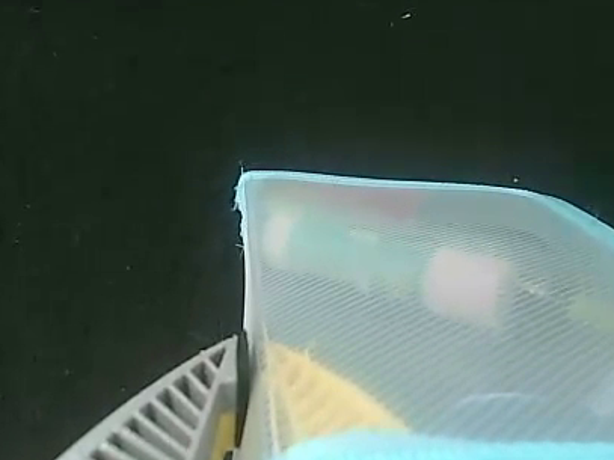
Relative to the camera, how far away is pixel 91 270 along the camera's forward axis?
11.02 inches

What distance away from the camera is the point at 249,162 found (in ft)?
0.960

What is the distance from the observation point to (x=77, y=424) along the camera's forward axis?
26.2cm

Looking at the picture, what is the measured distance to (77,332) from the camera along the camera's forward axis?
272 millimetres

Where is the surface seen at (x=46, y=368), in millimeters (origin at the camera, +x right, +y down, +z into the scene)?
(-102, 54, 269)

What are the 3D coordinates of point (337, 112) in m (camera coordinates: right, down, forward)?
(0.013, -0.051, 0.299)

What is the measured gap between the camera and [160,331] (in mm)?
273

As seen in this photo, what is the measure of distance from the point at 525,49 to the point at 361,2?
0.076m

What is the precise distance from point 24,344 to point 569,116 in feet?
0.802

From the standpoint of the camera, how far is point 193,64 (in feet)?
1.007

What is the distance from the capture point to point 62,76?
0.306m

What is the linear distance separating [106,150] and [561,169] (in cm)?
19.3

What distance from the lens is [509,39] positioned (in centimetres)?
30.8

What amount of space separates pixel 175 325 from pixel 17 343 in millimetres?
62

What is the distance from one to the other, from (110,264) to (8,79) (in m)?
0.098

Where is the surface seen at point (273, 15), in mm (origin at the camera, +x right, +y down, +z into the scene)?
(-15, -96, 313)

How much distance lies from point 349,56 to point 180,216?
0.336 feet

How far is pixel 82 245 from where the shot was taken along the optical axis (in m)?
0.283
